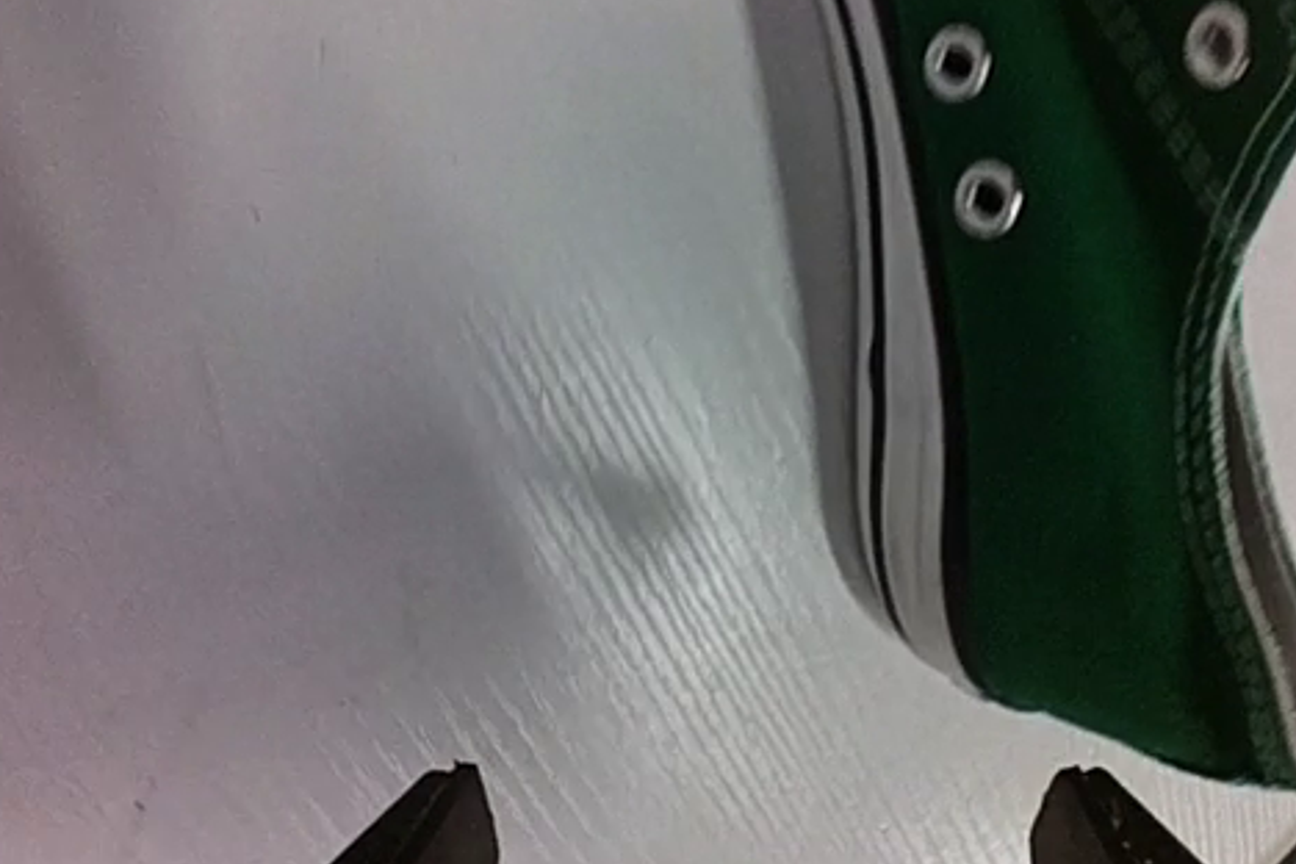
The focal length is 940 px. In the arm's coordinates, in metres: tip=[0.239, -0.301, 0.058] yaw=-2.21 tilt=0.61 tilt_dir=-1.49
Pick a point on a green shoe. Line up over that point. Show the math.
Green shoe: pixel (1086, 9)
Where the gripper would land: (619, 650)
Error right in the image: about 0.043 m
Error up in the image: about 0.091 m
Image right, in the arm's axes = (cos(yaw), sin(yaw)) = (cos(-2.21), sin(-2.21)) = (-0.597, -0.803)
Image up, in the arm's axes = (-sin(yaw), cos(yaw)) = (0.803, -0.597)
Move = error right * image right + error up * image up = 0.043 * (-0.597, -0.803) + 0.091 * (0.803, -0.597) = (0.047, -0.089) m
Target = tip + move = (0.239, -0.301) + (0.047, -0.089) = (0.286, -0.390) m
Length of the move = sqrt(0.047^2 + (-0.089)^2) = 0.101 m
Lined up before moving (within 0.02 m)? 0.101 >= 0.02, so no
